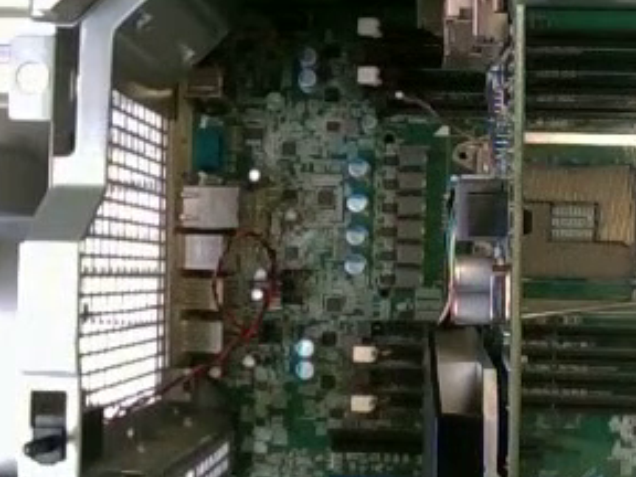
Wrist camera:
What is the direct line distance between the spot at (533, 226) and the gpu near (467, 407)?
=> 23.4 centimetres
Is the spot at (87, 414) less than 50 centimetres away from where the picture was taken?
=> yep
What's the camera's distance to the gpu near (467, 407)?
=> 14.0 centimetres
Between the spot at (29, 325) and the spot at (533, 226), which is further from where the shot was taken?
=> the spot at (533, 226)
